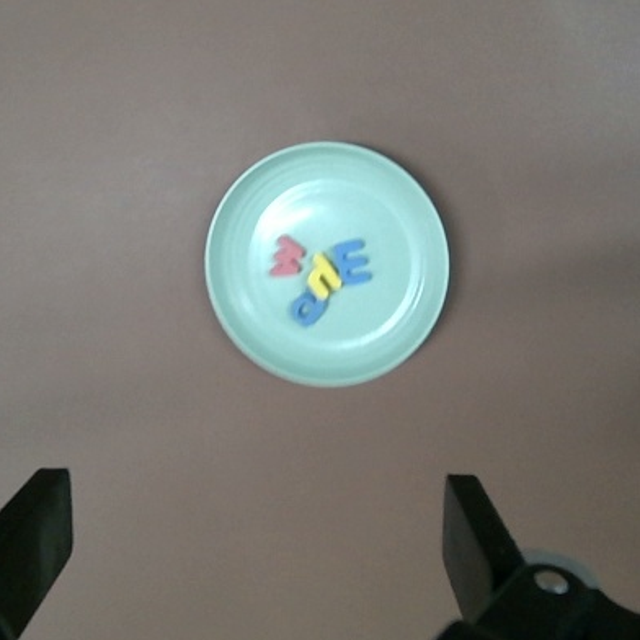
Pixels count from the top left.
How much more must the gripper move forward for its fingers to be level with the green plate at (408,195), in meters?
about 0.347 m
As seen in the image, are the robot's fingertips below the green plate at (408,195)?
yes
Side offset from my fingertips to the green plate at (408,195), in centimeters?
9.7 cm to the right
